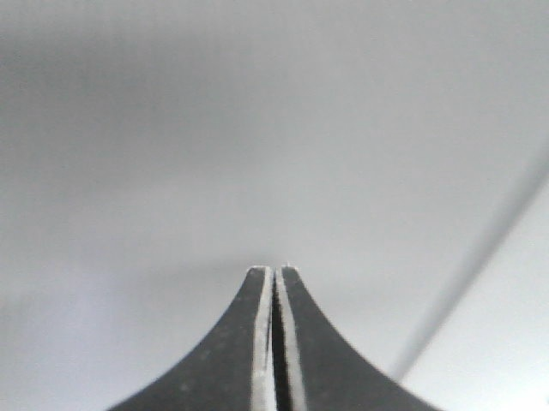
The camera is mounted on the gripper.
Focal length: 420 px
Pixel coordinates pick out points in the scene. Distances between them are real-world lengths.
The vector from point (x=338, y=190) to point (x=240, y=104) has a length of 5.1 centimeters.
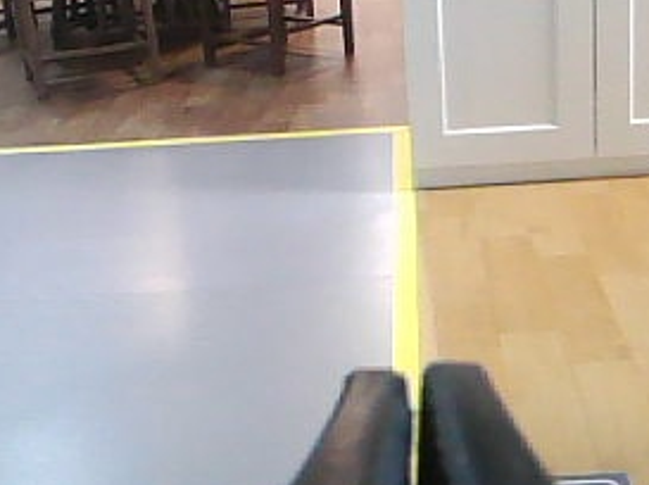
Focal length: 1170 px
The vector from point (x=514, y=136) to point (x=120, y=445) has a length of 140.3 centimeters.
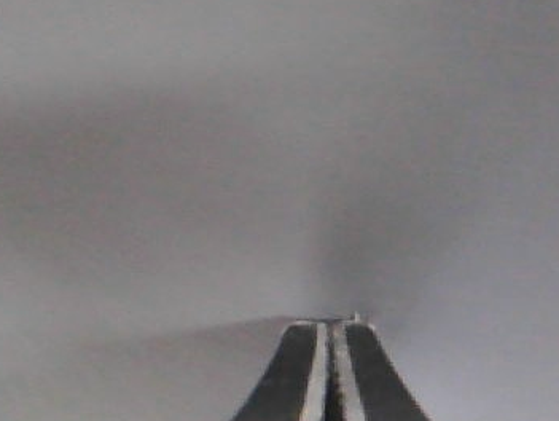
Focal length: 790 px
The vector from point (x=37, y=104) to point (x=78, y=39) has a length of 1.2 centimeters.
